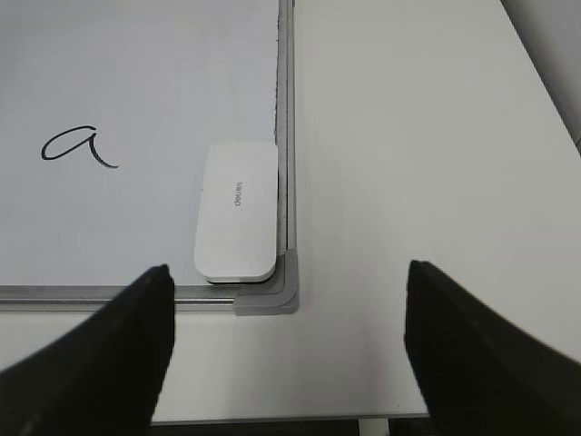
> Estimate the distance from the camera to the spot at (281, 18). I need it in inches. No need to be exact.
approximately 21 inches
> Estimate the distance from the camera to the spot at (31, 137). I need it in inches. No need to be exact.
approximately 16 inches
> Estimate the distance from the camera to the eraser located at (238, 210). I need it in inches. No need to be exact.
approximately 14 inches
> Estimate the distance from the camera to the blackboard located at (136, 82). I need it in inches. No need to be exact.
approximately 18 inches
